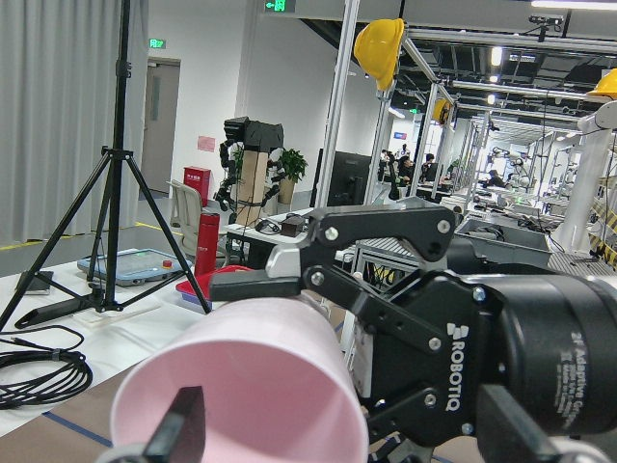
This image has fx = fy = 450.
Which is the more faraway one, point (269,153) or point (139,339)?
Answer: point (269,153)
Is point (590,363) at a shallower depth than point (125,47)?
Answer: yes
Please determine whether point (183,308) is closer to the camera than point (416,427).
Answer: no
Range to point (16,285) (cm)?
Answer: 117.9 centimeters
